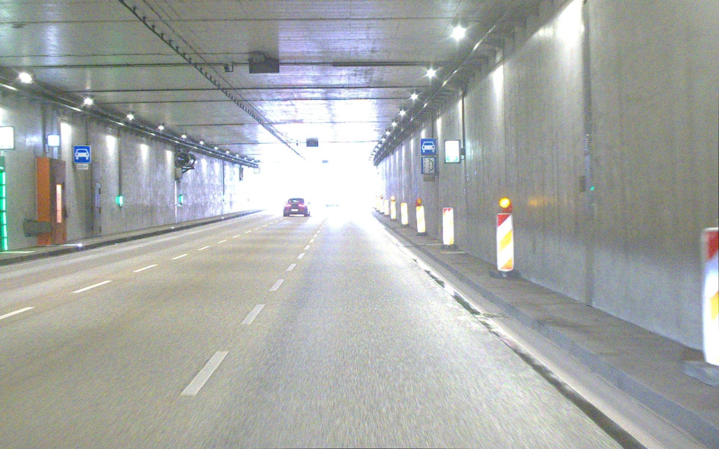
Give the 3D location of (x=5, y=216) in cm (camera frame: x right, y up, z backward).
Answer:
(-954, 10, -3477)

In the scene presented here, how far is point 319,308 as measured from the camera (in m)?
18.2

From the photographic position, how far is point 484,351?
43.4 ft

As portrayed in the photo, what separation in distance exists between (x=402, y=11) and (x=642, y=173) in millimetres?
11218

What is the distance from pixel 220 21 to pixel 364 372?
1554 centimetres

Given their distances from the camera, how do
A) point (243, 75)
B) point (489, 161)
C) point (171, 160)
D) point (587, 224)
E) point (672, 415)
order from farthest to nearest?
point (171, 160), point (243, 75), point (489, 161), point (587, 224), point (672, 415)

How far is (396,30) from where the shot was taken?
2755 centimetres

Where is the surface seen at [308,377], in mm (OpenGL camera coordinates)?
(-426, -1362, -11170)

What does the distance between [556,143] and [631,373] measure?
10.5 meters

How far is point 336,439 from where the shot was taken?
831cm

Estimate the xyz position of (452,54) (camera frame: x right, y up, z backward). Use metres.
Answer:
(2.44, 4.21, -32.77)

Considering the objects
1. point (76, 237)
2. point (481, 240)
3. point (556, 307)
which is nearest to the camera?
point (556, 307)

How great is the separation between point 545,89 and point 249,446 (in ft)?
47.4

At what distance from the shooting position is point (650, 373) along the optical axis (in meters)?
10.2

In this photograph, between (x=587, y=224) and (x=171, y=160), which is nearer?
(x=587, y=224)

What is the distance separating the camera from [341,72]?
122 ft

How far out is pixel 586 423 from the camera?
29.4 feet

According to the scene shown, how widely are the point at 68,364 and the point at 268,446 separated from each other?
4.59 meters

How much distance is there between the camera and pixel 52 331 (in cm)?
1505

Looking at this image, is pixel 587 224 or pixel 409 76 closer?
pixel 587 224

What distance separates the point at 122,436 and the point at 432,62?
26917mm

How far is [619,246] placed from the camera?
15.6 metres

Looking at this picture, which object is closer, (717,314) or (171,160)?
(717,314)
